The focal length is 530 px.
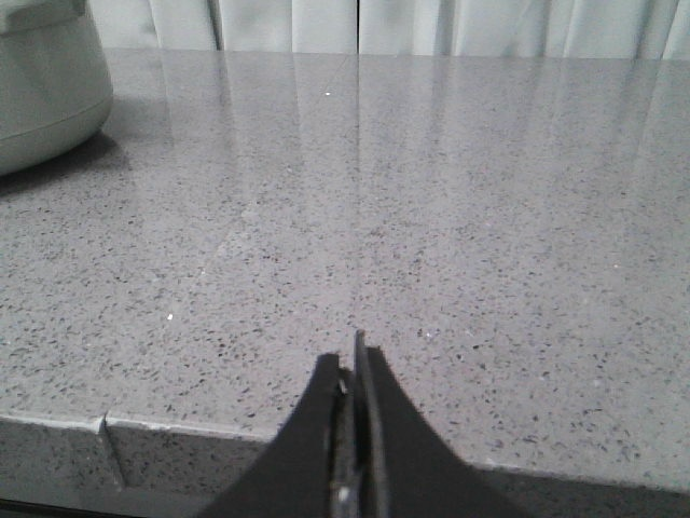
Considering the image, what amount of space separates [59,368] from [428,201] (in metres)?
0.223

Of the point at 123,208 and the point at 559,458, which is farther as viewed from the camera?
the point at 123,208

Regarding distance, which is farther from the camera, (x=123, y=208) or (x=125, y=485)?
(x=123, y=208)

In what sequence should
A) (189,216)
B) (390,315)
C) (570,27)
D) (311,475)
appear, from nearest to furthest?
1. (311,475)
2. (390,315)
3. (189,216)
4. (570,27)

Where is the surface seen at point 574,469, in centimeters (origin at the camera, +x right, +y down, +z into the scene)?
(7.5, 7.2, 17.2)

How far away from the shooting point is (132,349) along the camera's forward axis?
0.734 ft

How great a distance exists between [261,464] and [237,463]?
0.421 ft

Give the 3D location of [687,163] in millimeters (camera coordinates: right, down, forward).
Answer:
(249, -60, 386)

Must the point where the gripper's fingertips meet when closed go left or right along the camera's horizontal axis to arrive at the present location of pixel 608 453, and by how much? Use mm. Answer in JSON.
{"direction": "right", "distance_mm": 85}

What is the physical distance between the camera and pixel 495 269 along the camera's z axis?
0.271 m

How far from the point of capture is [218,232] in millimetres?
307

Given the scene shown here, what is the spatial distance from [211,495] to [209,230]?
0.503ft

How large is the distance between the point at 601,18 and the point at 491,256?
1.757 ft

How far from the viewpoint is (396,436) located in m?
0.079

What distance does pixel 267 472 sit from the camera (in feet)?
0.235

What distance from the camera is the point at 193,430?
188mm

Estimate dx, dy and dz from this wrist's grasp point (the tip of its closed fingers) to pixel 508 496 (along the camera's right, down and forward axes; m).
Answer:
(0.052, 0.051, 0.061)

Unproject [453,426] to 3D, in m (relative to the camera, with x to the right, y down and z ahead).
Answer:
(0.039, 0.063, 0.187)

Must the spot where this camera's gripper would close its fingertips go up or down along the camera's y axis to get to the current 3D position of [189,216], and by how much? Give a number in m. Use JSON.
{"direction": "up", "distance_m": 0.050}

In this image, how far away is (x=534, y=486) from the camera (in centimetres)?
17.4

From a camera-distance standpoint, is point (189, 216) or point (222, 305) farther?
point (189, 216)

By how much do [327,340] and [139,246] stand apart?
13.2 centimetres

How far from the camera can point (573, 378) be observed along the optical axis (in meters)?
0.206

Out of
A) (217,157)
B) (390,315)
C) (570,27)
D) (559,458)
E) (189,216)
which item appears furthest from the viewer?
(570,27)

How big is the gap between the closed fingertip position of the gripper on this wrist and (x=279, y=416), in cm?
8.5

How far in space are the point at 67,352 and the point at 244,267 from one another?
0.293 feet

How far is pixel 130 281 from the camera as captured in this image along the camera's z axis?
10.50 inches
